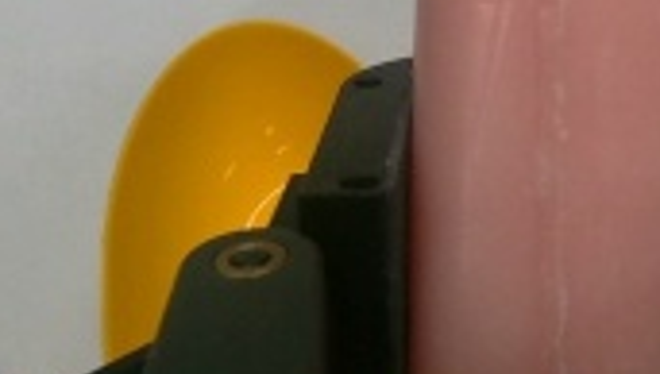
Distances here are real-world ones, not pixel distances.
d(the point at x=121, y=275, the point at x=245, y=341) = 11.3 cm.
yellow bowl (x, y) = x=206, y=167
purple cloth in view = Nope.
